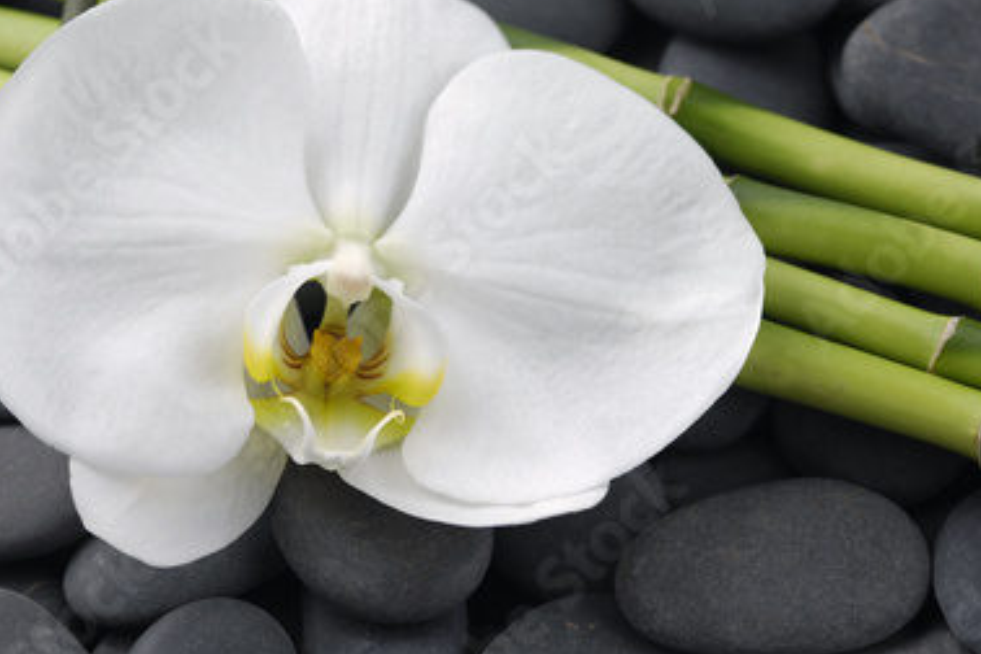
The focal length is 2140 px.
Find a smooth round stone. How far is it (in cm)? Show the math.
Position in the image: (774, 572)
Edges: (616, 587), (927, 559)
Apparent size = √((927 - 616)² + (587 - 559)²) = 312 px
Actual size ≈ 4.0 cm
Depth = focal length × actual size / apparent size = 2140 × 4.0 / 312 = 27.4 cm
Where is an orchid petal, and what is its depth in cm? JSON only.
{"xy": [133, 224], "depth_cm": 25.5}
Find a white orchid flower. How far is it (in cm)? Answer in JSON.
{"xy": [372, 201], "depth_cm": 26.7}
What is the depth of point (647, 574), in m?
0.273
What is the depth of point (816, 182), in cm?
29.9
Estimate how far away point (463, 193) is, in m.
0.262
